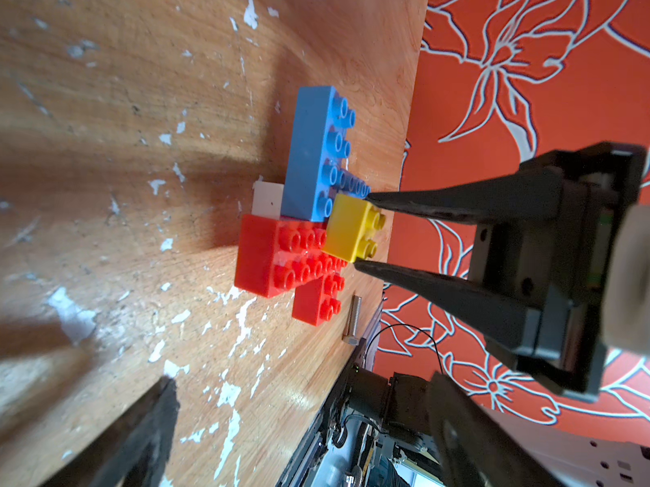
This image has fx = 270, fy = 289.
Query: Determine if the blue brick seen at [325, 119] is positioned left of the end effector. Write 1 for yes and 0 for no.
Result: 0
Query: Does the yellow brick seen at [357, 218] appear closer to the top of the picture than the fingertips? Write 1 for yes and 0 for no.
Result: 1
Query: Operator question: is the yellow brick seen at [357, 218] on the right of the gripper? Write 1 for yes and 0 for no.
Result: 1
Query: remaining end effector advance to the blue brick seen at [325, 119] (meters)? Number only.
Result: 0.080
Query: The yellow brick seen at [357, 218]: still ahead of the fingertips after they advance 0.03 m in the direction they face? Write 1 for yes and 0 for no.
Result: 1
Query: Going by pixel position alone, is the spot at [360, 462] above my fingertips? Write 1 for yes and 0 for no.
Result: 0
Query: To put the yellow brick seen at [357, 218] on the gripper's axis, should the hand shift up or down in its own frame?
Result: up
